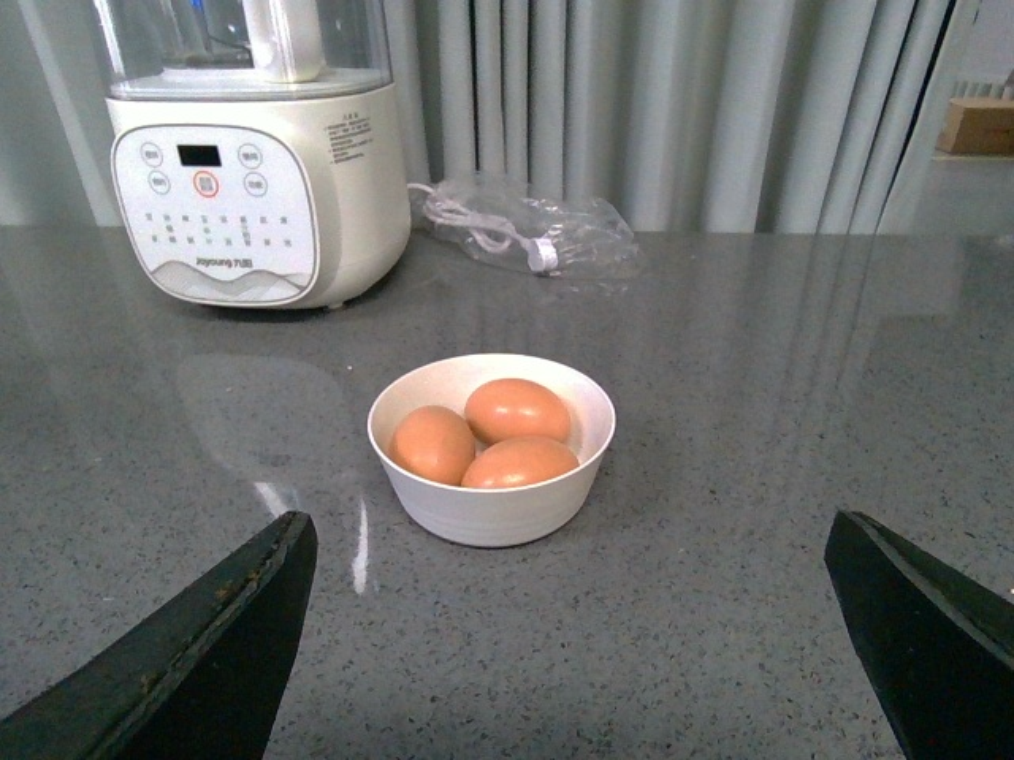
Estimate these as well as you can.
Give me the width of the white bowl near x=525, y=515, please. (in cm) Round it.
Approx. 11 cm
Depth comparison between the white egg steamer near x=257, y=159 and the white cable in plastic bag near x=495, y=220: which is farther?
The white cable in plastic bag
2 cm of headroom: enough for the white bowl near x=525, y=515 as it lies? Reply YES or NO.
NO
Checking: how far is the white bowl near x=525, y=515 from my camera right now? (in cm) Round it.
Approx. 28 cm
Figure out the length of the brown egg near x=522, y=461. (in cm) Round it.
Approx. 5 cm
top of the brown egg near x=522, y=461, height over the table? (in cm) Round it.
Approx. 4 cm
